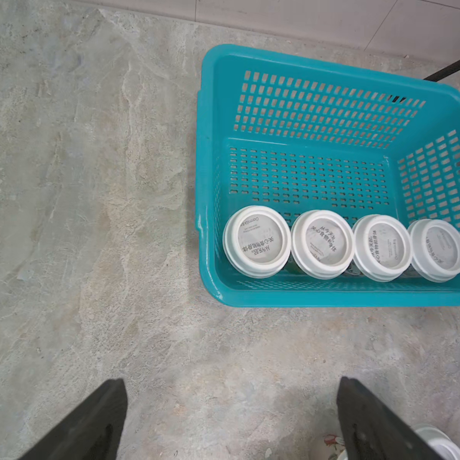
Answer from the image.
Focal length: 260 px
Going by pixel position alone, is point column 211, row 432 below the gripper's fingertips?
Yes.
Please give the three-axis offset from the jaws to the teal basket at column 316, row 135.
Right 12.0 cm, up 4.7 cm, forward 33.4 cm.
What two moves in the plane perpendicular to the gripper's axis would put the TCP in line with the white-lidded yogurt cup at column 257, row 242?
Right 2.4 cm, down 3.4 cm.
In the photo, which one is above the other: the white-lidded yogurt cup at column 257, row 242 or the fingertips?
The white-lidded yogurt cup at column 257, row 242.
